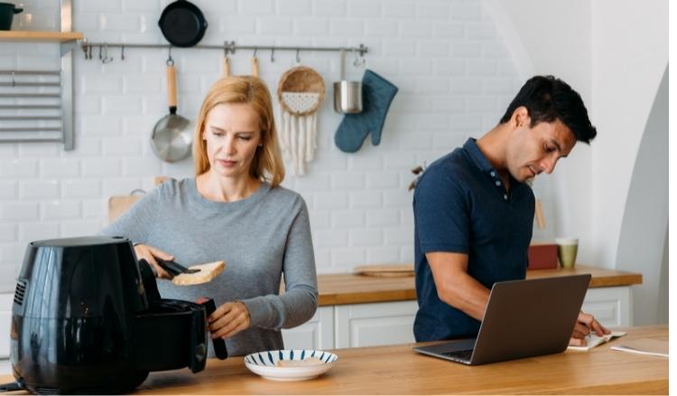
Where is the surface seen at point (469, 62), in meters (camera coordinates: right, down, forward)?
(0.68, -0.70, 5.14)

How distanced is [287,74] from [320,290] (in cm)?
111

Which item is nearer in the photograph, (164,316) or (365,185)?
(164,316)

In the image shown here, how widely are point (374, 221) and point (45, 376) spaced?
301cm

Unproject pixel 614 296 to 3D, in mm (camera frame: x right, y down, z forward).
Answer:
(1302, 462, 4680)

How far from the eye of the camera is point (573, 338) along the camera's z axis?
2.87 meters

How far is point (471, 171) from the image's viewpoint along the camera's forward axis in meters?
3.03

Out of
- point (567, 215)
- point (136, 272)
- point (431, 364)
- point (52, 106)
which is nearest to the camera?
point (136, 272)

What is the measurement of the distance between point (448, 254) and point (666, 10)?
2.37 metres

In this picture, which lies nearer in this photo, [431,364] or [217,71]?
[431,364]

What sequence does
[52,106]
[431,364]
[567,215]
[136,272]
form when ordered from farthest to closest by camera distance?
[567,215] → [52,106] → [431,364] → [136,272]

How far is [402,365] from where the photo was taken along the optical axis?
8.34 ft

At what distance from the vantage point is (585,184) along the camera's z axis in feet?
17.2

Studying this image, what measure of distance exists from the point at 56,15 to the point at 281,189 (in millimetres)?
2130

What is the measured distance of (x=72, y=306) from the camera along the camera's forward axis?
6.76 feet

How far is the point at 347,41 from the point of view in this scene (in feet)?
16.1

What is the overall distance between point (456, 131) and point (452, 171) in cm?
218

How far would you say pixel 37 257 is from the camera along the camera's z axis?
2.09 m

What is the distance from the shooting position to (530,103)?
9.98 feet

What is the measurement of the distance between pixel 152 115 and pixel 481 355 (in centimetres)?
253

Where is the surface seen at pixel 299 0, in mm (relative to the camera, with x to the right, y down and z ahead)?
(-192, -962, 4836)

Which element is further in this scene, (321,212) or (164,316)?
(321,212)

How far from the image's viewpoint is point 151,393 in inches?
86.6
